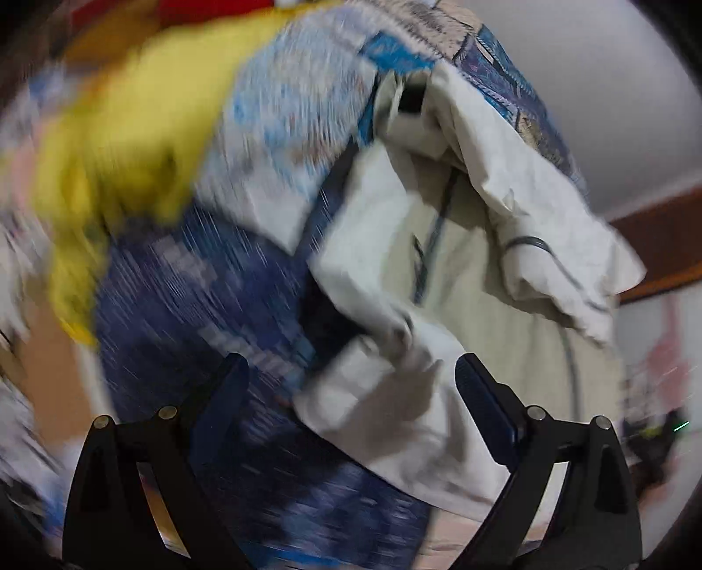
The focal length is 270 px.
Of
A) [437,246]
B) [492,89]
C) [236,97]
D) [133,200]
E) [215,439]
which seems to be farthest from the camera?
[492,89]

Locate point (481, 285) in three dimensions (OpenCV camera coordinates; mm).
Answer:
(111, 2, 211)

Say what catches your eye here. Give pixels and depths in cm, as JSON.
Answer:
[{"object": "patchwork bedspread", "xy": [211, 316], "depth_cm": 14.5}, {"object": "large cream garment", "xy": [465, 281], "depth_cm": 21.1}]

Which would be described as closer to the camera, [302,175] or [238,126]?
[238,126]

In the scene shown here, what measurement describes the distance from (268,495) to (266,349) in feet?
0.34

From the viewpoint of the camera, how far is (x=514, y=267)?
196 millimetres

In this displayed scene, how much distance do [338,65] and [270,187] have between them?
0.14 metres

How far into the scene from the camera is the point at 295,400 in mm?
160

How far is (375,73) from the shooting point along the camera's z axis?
236 mm

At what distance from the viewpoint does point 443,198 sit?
242 mm

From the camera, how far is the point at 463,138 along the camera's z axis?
0.637 feet

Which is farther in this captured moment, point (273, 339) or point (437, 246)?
point (437, 246)

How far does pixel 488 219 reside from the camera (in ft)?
0.80

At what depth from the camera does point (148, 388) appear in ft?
0.40

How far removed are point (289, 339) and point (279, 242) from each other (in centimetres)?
6.2

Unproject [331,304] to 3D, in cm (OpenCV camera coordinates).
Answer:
(-1.3, 1.5, 18.0)

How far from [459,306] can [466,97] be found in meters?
0.19

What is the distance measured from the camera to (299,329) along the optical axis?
0.564 ft
